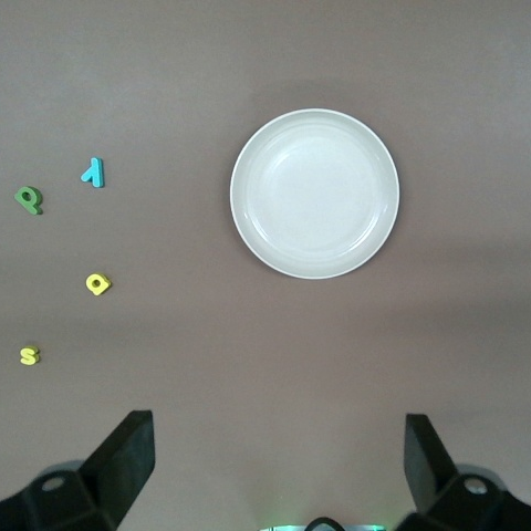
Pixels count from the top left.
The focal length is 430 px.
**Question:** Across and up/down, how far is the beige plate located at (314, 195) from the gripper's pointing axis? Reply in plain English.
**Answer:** Shift 1 in right and 4 in up.

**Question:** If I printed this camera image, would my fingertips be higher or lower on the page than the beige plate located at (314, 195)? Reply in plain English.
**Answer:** The fingertips are lower in the camera image.

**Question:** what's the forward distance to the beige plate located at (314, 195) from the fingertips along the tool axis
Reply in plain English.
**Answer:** Roughly 15 in ahead of the tips.

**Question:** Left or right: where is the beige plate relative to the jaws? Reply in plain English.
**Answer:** The beige plate? right.

